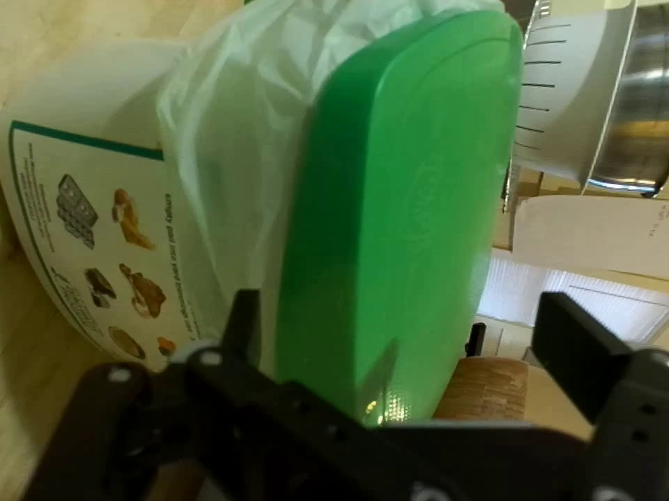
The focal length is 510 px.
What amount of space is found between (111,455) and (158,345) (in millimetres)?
175

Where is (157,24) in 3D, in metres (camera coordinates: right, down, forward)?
(-0.122, -0.156, 0.346)

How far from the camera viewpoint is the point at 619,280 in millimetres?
2563

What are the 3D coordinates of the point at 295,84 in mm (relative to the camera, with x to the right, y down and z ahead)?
(-12, -48, 148)

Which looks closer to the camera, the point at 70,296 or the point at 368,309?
the point at 368,309

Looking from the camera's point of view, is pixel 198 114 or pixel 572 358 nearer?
pixel 572 358

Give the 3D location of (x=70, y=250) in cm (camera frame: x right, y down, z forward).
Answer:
(-12.4, 0.0, 23.2)

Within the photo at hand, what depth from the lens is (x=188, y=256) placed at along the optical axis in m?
0.188

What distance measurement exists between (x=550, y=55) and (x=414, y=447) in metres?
0.610

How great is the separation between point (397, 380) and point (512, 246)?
7.927ft

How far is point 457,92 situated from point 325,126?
0.206ft

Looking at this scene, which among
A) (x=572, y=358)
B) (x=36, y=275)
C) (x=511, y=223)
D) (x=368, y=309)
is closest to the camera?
(x=572, y=358)

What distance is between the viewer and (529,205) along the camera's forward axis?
222.0cm

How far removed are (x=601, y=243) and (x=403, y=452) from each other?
2.566 meters

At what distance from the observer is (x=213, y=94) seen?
0.538 ft

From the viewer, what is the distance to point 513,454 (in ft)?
0.298

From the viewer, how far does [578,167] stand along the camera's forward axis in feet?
2.070

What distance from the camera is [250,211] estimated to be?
162 millimetres

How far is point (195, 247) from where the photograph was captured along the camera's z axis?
7.21 inches

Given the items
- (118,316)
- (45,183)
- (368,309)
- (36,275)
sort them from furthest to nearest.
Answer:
(36,275) > (118,316) > (45,183) > (368,309)

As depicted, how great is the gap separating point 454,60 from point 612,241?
2.466m

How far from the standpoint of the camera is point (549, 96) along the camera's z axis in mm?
603

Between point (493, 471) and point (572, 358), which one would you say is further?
point (572, 358)
